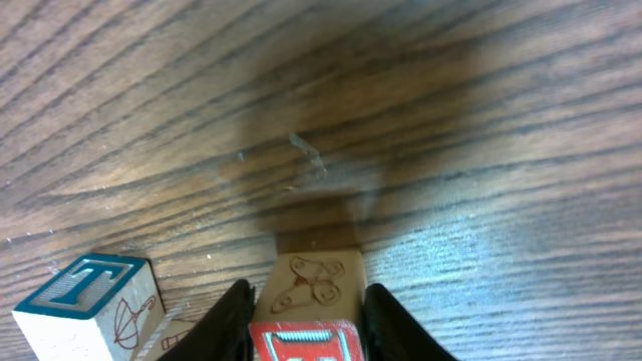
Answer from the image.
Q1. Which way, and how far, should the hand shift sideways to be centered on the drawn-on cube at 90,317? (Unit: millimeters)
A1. left 71 millimeters

